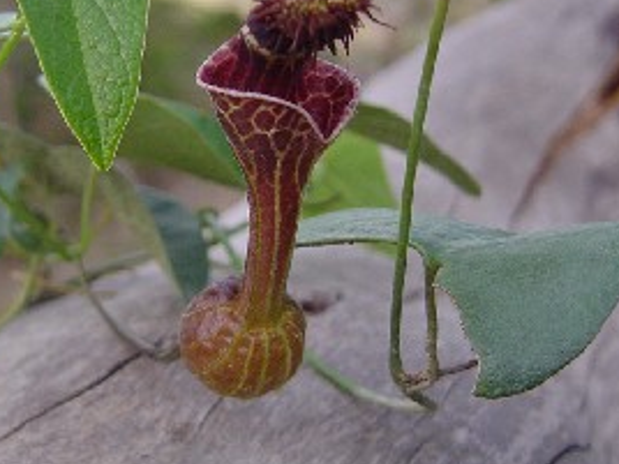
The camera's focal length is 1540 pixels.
i need the depth for the flower tube
[mm]
Answer: 149 millimeters
Find the distance between the green leaf at [509, 285] and the camera. [mm]
Answer: 142 millimeters
Check: the spot at [530, 303] nearer than 300 millimeters to camera? True or false?
Answer: true
Range to the spot at [488, 421]? [mm]
Answer: 188 millimeters
At what distance from the camera does the spot at [502, 425] appear? [mm]
Answer: 189 millimeters
Give me the range from the camera to the spot at [278, 160]. [mm]
Answer: 148 millimeters
